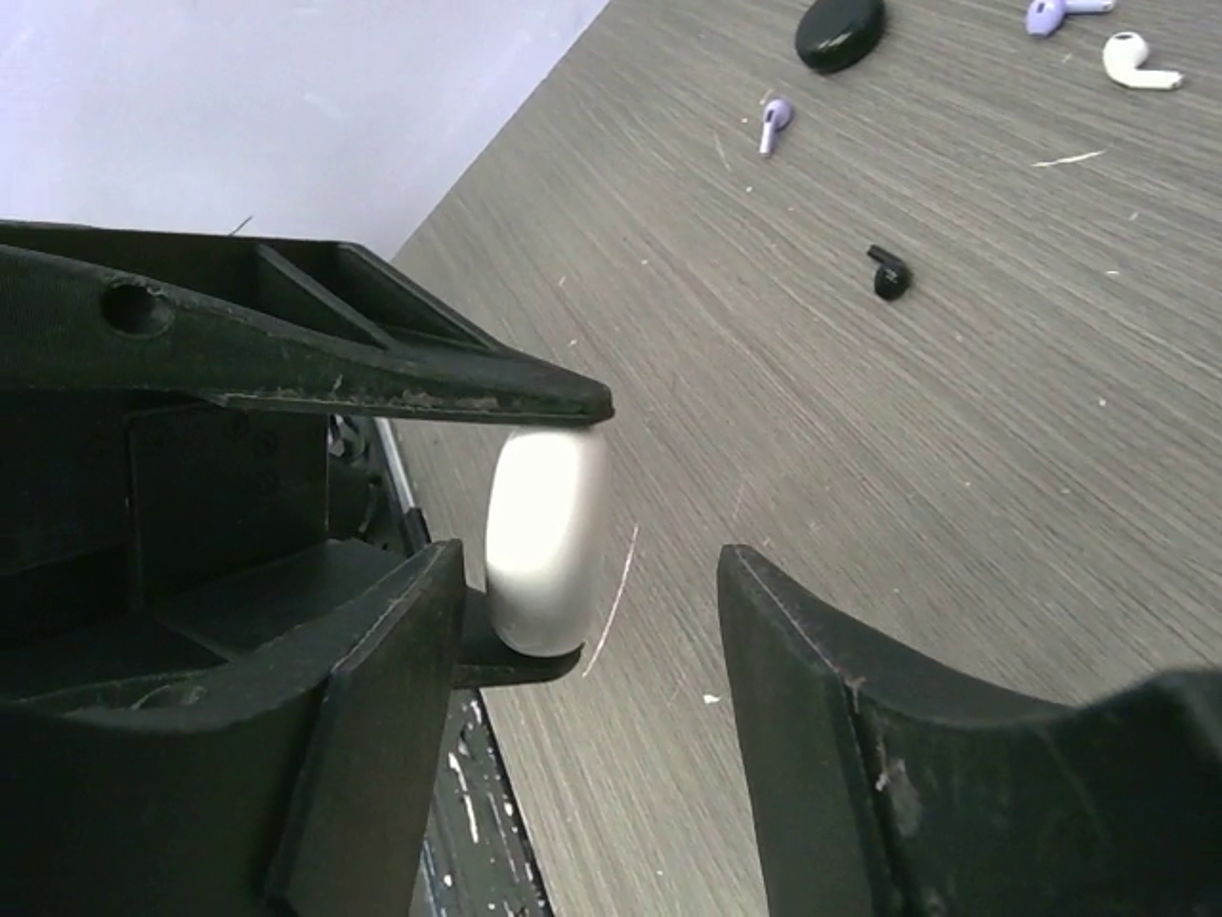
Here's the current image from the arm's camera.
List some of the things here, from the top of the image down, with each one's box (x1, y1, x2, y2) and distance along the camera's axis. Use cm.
white earbud: [1102, 32, 1184, 90]; 29.9 cm
purple earbud: [760, 97, 794, 157]; 41.1 cm
black earbud: [867, 245, 913, 302]; 33.0 cm
white earbud: [485, 428, 609, 657]; 13.3 cm

